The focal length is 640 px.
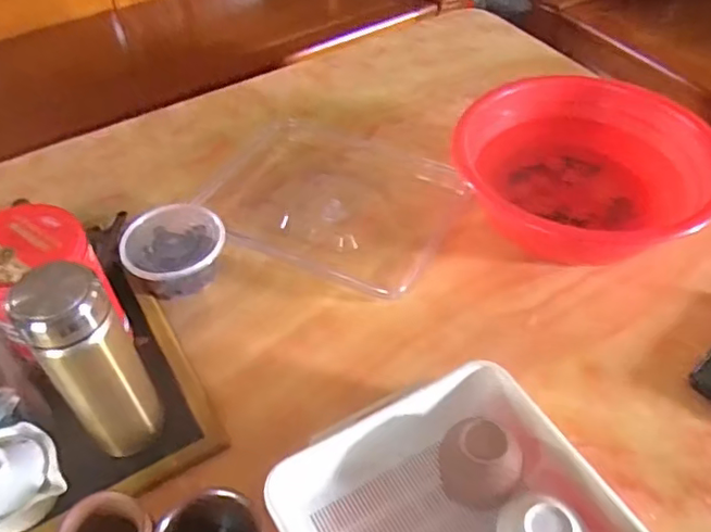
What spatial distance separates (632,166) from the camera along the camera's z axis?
0.76 metres

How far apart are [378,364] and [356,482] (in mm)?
135

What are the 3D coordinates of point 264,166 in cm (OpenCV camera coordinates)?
(-12.1, -13.2, 84.9)

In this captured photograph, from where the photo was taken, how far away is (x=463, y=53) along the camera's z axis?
3.429ft

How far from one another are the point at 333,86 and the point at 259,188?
0.26 meters

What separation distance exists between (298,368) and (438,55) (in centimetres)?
63.0

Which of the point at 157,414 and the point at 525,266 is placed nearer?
the point at 157,414

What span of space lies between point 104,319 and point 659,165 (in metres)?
0.63

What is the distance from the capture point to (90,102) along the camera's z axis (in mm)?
1484

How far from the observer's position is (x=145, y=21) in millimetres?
1584

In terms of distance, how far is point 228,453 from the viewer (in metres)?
0.59

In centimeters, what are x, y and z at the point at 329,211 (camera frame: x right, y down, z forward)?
(-3.2, -6.8, 79.3)

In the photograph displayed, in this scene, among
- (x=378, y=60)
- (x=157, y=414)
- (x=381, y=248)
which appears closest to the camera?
(x=157, y=414)

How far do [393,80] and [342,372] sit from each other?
540mm

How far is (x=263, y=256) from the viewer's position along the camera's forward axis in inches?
29.28

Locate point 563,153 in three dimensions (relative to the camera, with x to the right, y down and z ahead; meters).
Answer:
(0.257, -0.139, 0.788)

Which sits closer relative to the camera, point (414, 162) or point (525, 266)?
point (525, 266)

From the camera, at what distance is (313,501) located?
540 millimetres

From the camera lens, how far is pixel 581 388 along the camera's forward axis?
2.051 ft

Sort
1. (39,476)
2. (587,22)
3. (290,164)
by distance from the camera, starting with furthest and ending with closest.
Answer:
(587,22) > (290,164) > (39,476)

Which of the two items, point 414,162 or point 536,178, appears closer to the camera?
point 536,178

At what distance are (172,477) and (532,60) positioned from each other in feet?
2.66

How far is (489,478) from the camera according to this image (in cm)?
51.5
